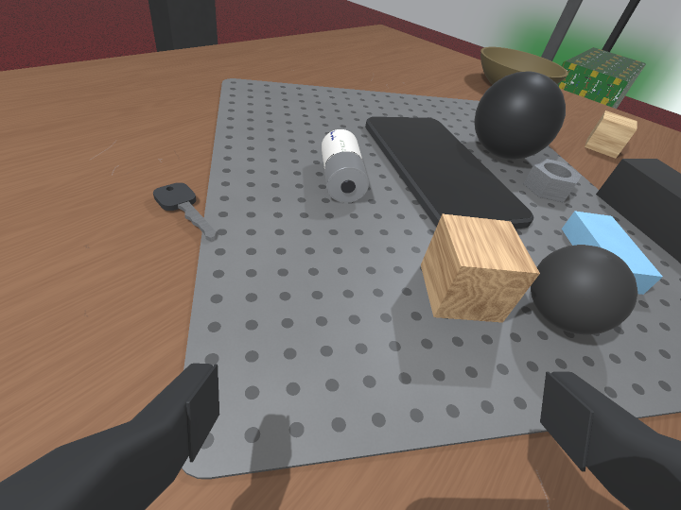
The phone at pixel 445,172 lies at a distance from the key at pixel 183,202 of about 7.0 in.
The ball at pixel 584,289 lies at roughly 6.3 in from the camera.
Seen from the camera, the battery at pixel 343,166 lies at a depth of 8.7 in.
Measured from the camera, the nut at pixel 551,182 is 10.7 in away.
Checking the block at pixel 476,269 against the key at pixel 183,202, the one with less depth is the block.
